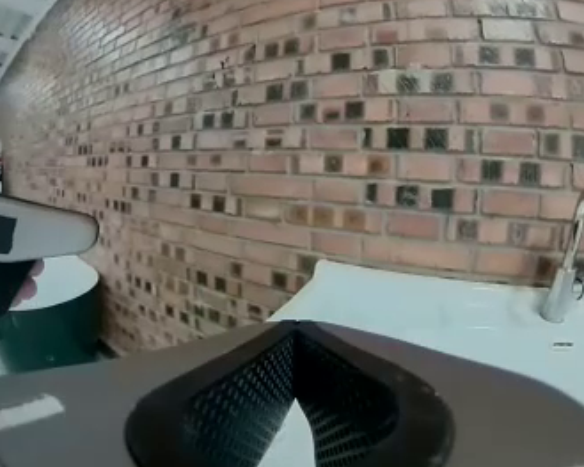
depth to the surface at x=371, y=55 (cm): 49.7
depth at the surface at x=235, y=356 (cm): 7.9
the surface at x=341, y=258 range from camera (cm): 62.3
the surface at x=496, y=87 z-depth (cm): 40.5
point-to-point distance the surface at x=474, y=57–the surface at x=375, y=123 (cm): 25.8
